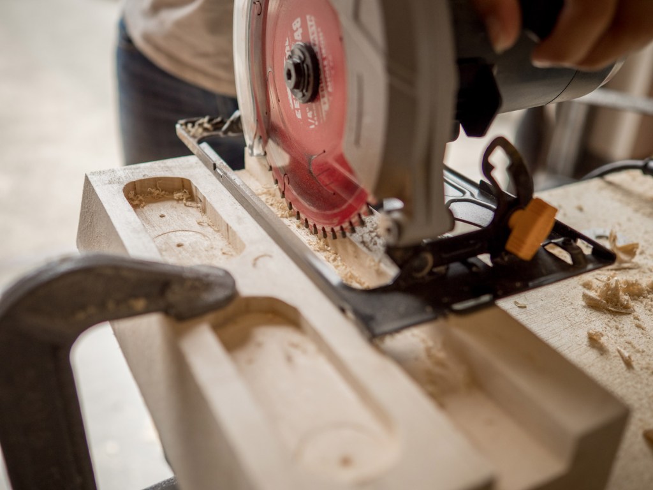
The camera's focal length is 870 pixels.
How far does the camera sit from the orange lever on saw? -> 45.9 cm
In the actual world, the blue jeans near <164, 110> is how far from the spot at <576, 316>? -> 47.2 cm
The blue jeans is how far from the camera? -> 83.9 cm
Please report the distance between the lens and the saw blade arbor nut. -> 47.1 cm
